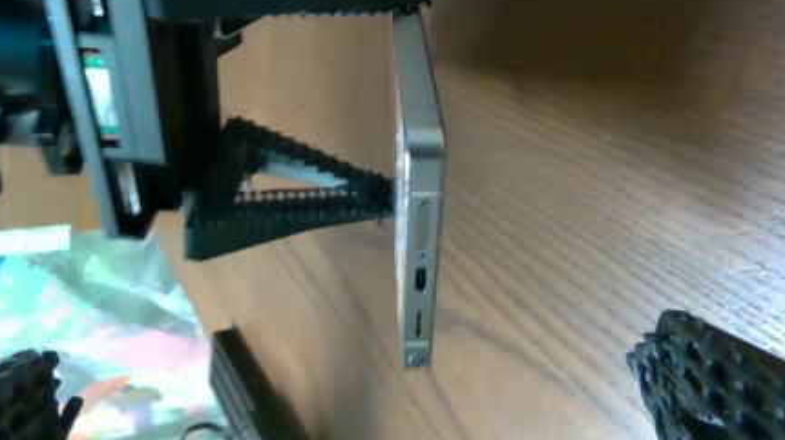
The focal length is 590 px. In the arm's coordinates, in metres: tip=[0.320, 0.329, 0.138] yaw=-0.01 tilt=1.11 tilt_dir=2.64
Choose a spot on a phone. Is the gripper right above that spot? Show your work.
Phone: at (420, 145)
Where the gripper would land: (777, 296)
Offset right in the image: about -0.008 m
Offset up in the image: about 0.040 m
Image right, in the arm's axes = (cos(yaw), sin(yaw)) = (cos(-0.01), sin(-0.01)) = (1.000, -0.010)
Image up, in the arm's axes = (-sin(yaw), cos(yaw)) = (0.010, 1.000)
Move = offset right * image right + offset up * image up = -0.008 * (1.000, -0.010) + 0.040 * (0.010, 1.000) = (-0.008, 0.040) m
New position = tip + move = (0.320, 0.329) + (-0.008, 0.040) = (0.312, 0.369) m
Length of the move = sqrt((-0.008)^2 + 0.040^2) = 0.041 m
Lined up (within 0.02 m)? 0.041 >= 0.02, so no
